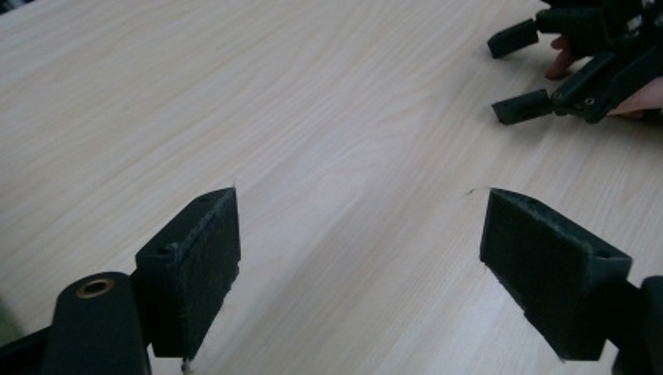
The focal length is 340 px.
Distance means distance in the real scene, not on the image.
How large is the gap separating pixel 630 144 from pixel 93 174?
43.8 centimetres

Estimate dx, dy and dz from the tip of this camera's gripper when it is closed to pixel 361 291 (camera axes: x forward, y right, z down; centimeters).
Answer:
(10.5, 1.0, 6.1)

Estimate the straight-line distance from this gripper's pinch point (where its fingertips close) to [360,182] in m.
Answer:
0.144

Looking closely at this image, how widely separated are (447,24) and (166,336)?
38.6 cm

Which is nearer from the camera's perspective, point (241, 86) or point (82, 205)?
point (82, 205)

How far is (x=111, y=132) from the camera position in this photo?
0.865 ft

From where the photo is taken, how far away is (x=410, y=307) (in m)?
0.214

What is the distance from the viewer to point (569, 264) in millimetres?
69

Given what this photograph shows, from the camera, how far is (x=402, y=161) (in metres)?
0.267

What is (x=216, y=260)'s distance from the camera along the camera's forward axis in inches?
3.13

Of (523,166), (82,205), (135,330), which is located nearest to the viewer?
(135,330)

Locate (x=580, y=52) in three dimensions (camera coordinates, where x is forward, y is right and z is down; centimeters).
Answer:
(29.1, 21.8, -11.7)

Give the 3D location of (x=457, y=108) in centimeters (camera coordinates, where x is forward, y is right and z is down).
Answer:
(29.9, 11.3, -6.9)

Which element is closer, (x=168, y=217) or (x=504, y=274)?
(x=504, y=274)

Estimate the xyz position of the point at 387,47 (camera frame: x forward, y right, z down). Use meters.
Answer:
(0.331, 0.056, -0.137)

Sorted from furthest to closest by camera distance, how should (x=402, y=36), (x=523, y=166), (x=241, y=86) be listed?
(x=402, y=36)
(x=241, y=86)
(x=523, y=166)

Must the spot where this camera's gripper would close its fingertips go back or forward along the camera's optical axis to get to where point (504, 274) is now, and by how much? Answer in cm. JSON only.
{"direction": "back", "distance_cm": 2.4}

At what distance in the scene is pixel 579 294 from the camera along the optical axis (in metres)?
0.067

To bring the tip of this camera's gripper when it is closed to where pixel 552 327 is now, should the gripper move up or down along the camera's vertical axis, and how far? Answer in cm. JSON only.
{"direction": "down", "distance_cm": 2.4}

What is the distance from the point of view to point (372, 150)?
0.889 feet

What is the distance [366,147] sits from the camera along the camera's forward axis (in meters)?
0.272

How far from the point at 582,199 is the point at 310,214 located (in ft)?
0.696

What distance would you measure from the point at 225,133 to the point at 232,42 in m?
0.108

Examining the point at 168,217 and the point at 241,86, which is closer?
the point at 168,217

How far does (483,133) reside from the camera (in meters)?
0.287

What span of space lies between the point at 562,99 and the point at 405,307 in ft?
0.616
